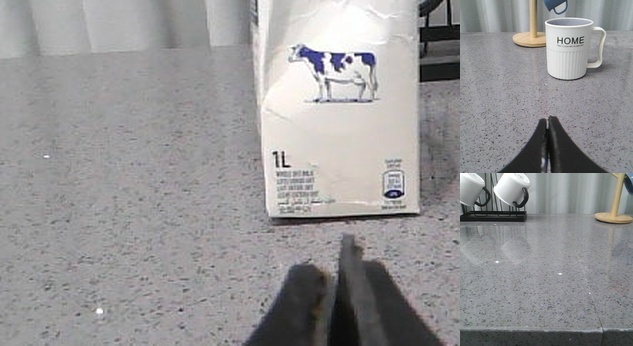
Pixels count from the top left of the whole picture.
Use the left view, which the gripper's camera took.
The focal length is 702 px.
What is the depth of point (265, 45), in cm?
30.9
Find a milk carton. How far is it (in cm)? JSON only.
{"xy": [336, 37], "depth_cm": 30.7}
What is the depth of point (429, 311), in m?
0.27
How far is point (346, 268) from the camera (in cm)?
11.3
